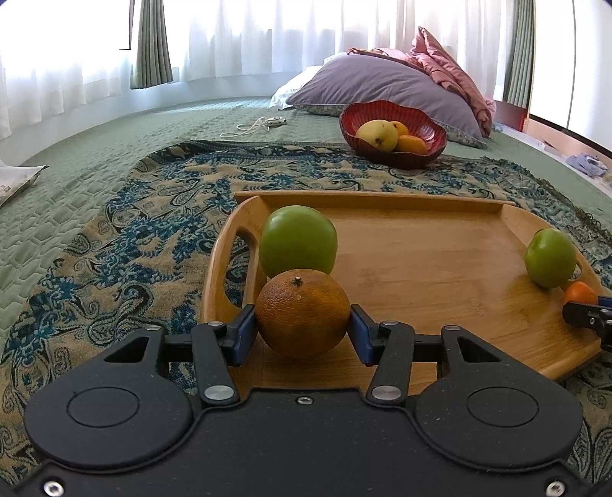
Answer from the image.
What's the camera depth reading for the point at [331, 134]?

~0.667 m

Along the viewing direction, how far away is the point at [214, 79]?

~1.421 m

Could you estimate how far the point at [465, 69] is from the camera?

~1.260 m

For this image, determine the depth of the point at [531, 325].

~0.173 m

What's the z-distance of the point at [303, 385] from the camera?

~0.148 m

what's the real distance the point at [303, 385] to the point at [390, 30]

~1.684 m

